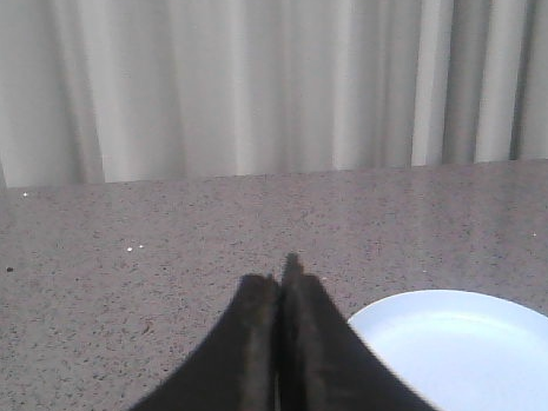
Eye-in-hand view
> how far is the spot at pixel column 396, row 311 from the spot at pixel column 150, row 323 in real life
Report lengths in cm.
Estimated: 20.2 cm.
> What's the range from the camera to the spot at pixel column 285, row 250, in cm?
58.3 cm from the camera.
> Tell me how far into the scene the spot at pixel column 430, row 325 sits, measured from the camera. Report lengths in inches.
Roughly 18.3 in from the viewpoint.
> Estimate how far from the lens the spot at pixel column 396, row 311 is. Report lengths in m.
Depth: 0.465 m.
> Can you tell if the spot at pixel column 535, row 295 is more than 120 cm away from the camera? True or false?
False.
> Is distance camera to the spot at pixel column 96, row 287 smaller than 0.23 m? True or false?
False.
